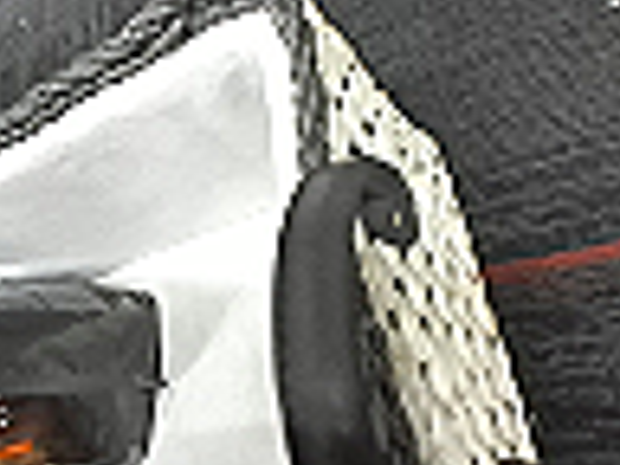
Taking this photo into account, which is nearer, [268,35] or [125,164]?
[268,35]

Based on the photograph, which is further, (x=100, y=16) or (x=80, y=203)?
(x=100, y=16)

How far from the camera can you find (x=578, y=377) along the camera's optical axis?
0.265 m

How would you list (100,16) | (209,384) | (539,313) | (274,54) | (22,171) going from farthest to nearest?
1. (100,16)
2. (209,384)
3. (539,313)
4. (22,171)
5. (274,54)

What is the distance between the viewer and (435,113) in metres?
0.320

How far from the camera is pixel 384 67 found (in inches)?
13.39

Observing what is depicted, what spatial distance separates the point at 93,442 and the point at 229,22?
0.246 metres

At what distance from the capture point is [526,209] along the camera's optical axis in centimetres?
29.0

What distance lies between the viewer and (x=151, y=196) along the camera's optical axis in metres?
0.283

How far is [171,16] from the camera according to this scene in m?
0.182

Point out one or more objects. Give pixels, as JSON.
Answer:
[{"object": "basket", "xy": [429, 339]}]

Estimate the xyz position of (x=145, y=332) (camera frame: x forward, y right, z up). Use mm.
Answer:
(347, -104, -63)

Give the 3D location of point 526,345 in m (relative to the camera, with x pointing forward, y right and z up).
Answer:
(0.277, 0.098, -0.052)

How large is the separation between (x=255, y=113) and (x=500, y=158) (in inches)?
5.58

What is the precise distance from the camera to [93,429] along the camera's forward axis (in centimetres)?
30.3

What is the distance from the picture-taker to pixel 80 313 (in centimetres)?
30.2

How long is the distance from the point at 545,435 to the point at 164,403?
210 mm

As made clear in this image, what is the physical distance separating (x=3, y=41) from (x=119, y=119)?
1.502ft
